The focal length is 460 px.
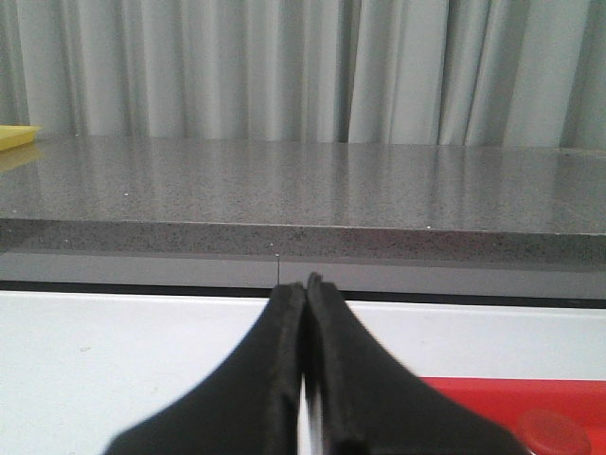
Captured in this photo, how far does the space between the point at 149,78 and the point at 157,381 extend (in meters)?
0.87

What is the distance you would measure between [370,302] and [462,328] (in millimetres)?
109

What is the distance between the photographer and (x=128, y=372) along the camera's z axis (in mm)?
438

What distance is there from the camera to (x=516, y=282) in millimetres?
567

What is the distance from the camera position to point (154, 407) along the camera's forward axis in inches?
15.46

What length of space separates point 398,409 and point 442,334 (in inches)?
18.79

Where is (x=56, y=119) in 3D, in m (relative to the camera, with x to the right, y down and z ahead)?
(-0.611, -0.213, 1.156)

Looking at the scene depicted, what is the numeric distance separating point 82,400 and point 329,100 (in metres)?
0.90

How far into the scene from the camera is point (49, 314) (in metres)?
0.53

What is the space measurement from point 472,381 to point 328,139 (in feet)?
2.80

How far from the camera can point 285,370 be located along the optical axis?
8.0 cm

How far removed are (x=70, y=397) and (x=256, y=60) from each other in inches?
35.38

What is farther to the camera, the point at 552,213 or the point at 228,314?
the point at 552,213

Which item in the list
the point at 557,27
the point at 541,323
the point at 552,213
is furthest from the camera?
the point at 557,27

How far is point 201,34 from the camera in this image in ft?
3.60

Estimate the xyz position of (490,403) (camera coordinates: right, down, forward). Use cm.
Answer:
(15.0, 15.8, 37.7)

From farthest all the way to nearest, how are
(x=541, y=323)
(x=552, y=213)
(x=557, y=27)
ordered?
(x=557, y=27)
(x=552, y=213)
(x=541, y=323)

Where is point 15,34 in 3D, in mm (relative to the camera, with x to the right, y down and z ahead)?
(-675, -402, 1094)

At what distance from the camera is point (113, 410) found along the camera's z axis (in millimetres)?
389

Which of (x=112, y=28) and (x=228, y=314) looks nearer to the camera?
(x=228, y=314)

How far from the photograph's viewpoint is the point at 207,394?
7.1cm

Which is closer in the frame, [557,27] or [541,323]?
[541,323]

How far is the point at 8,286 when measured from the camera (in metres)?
0.59
